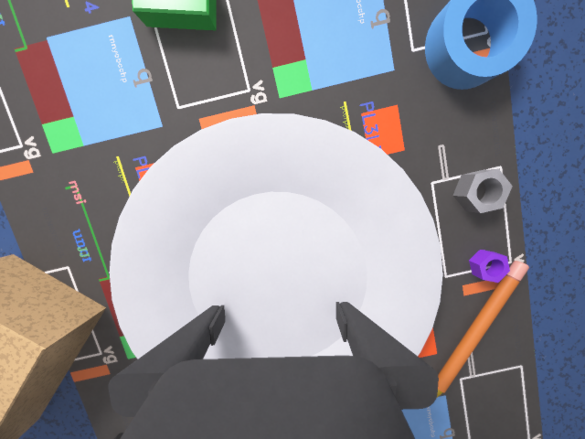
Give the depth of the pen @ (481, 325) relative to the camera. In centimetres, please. About 17.5 cm
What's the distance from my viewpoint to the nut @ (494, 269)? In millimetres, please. About 173 mm
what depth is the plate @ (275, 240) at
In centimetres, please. About 16.8 cm
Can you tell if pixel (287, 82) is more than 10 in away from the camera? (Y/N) N
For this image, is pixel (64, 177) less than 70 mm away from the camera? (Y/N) N
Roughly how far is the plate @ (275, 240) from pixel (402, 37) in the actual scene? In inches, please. About 6.1 in
